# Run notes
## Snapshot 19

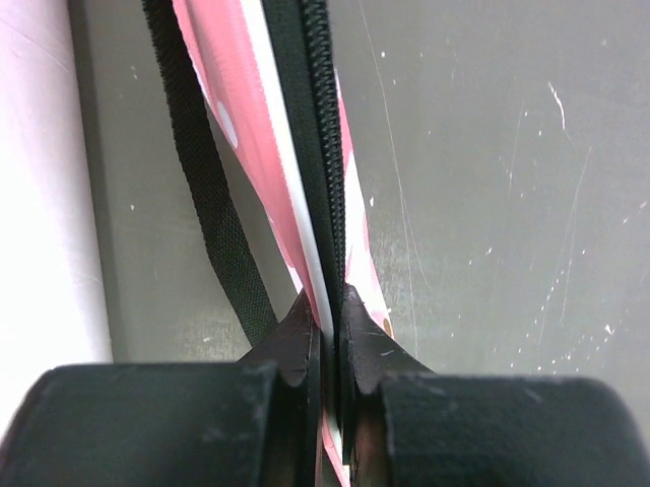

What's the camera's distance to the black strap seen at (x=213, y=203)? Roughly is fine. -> About 27 centimeters.
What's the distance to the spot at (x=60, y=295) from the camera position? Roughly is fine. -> About 26 centimeters.
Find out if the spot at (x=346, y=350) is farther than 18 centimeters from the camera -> No.
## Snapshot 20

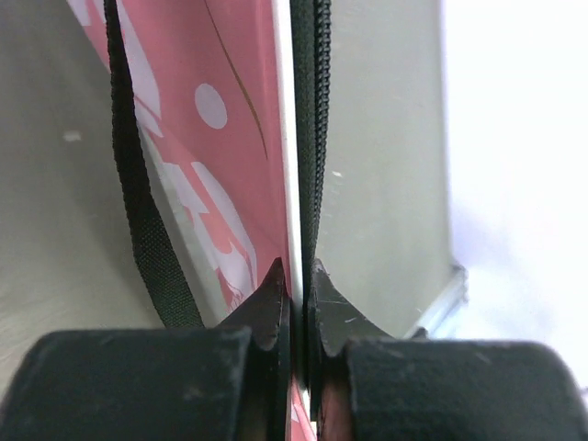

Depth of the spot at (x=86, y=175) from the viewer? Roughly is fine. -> About 23 centimeters.
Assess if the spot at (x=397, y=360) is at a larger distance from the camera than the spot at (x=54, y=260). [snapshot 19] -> No.
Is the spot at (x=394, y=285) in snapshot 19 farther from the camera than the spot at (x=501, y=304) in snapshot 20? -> No.
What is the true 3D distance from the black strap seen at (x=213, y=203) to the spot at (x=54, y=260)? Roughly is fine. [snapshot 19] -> About 11 centimeters.
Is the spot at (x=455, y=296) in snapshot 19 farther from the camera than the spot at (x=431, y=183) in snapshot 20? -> No.
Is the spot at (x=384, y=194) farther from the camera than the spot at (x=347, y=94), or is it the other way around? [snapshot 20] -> The spot at (x=384, y=194).
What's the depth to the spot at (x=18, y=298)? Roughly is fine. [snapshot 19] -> About 25 centimeters.
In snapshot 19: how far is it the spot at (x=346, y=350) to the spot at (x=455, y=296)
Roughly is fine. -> About 27 centimeters.
